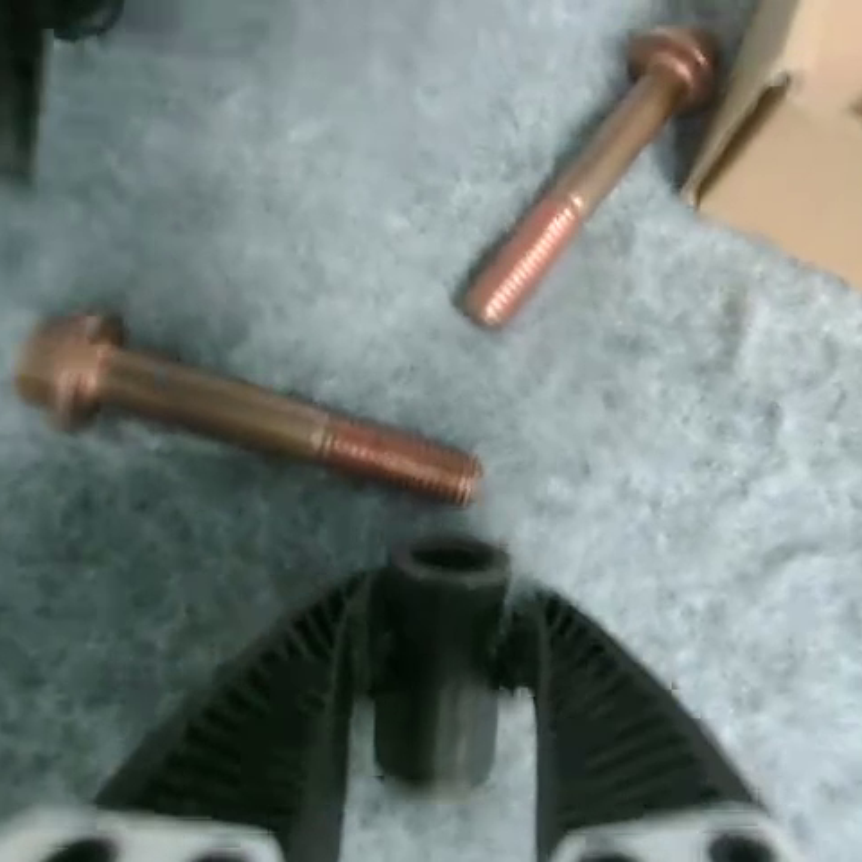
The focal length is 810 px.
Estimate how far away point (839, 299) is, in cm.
16.5
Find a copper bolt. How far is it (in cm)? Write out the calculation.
Pixel: (78, 369)
Edge pixels: (19, 359), (404, 433)
Apparent size = √((404 − 19)² + (433 − 359)²) = 392 px
Physical size ≈ 6.0 cm
Distance from the camera = focal length × physical size / apparent size = 810 × 6.0 / 392 = 12.4 cm
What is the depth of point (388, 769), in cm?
11.8
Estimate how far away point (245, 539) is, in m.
0.134
